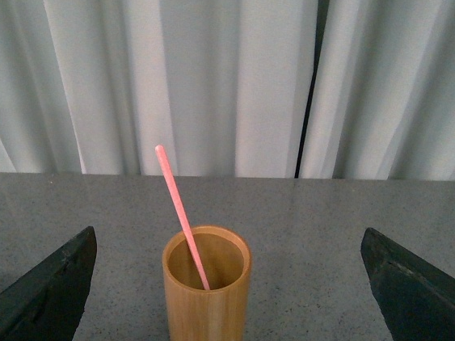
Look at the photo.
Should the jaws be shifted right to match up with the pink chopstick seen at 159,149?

no

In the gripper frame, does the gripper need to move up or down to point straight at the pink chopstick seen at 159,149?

down

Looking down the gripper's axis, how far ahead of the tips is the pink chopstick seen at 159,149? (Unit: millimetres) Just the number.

187

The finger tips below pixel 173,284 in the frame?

no

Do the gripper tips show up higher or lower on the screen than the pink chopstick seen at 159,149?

lower

